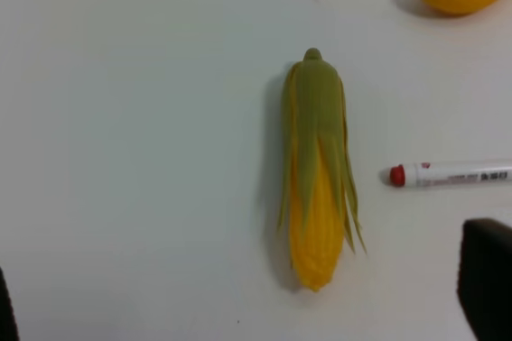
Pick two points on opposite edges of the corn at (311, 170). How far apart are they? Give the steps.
Real size ≈ 4.6 cm
Edge pixels: (282, 174), (350, 165)
Size in the image = sqrt((350 - 282)^2 + (174 - 165)^2) = 69 px
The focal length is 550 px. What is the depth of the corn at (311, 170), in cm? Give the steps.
Distance from the camera = focal length * real size / size in the image = 550 * 4.6 / 69 = 36.7 cm
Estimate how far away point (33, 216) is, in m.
0.396
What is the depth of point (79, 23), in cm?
53.4
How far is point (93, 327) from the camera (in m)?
0.342
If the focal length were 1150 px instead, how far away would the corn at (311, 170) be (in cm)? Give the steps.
Distance from the camera = focal length * real size / size in the image = 1150 * 4.6 / 69 = 76.7 cm
